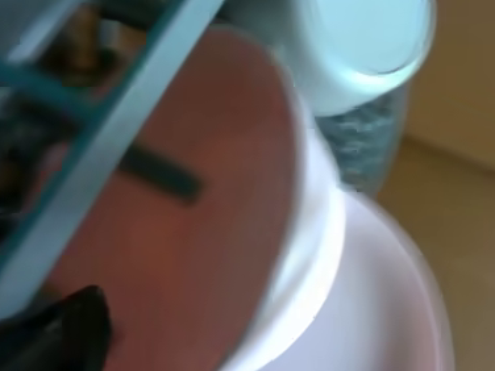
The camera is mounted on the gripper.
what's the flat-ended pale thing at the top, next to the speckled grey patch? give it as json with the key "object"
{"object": "pale rounded item, maybe an upside-down cup"}
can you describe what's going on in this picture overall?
it's a blurry, tilted close-up of some round dishware, with a reddish-brown round surface in the middle and a pale pinkish one beside it. part of the gripper or its frame cuts across the left side, and there's a tan surface over on the right.
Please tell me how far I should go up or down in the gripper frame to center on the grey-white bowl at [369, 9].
48 millimeters up
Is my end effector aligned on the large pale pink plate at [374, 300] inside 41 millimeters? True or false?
false
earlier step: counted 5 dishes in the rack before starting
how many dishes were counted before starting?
5 dishes
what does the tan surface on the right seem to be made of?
looks like wood
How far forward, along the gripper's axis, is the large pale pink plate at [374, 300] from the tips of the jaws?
100 millimeters
